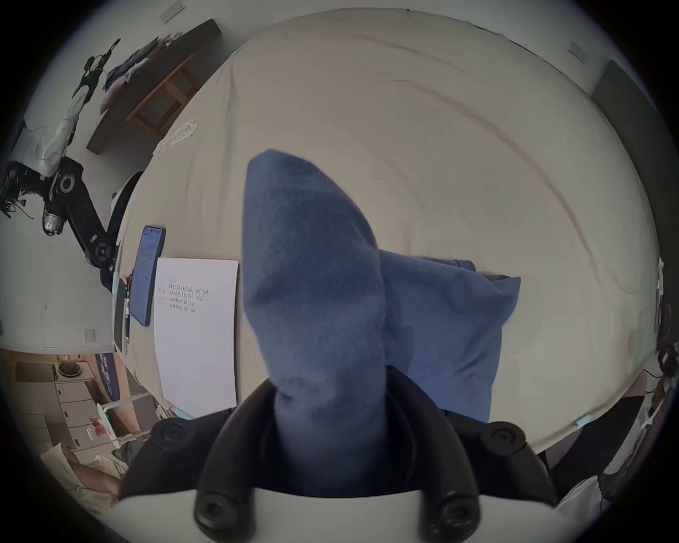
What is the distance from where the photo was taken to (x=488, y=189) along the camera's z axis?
172mm

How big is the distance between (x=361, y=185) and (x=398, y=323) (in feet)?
0.45

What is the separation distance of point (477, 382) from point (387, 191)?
21.7 centimetres

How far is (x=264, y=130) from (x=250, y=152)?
4.4cm

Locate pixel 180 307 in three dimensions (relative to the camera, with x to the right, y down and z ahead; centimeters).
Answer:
(-20.5, 4.4, 20.4)

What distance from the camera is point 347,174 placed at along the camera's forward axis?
19.7 cm

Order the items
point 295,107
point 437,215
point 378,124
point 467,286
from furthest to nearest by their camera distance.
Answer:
1. point 295,107
2. point 378,124
3. point 437,215
4. point 467,286

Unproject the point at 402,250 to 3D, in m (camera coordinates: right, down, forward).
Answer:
(0.057, -0.020, 0.177)

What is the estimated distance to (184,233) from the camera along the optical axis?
0.723 ft

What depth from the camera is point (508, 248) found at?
0.16m

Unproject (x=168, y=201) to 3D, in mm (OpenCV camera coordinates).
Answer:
(-286, -118, 241)

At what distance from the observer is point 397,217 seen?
18.2 cm

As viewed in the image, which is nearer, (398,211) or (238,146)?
(398,211)

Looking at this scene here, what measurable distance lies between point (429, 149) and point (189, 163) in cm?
37.0

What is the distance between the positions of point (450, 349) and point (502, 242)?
4.81 inches

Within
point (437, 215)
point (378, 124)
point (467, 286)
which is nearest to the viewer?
point (467, 286)

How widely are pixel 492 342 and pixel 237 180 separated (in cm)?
34.4

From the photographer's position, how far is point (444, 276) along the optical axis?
0.517 ft

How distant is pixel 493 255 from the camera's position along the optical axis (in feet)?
0.54

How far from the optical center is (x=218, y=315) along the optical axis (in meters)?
0.19

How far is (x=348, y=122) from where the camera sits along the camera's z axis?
209 millimetres

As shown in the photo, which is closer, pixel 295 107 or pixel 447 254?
pixel 447 254

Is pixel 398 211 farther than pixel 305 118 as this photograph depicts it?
No
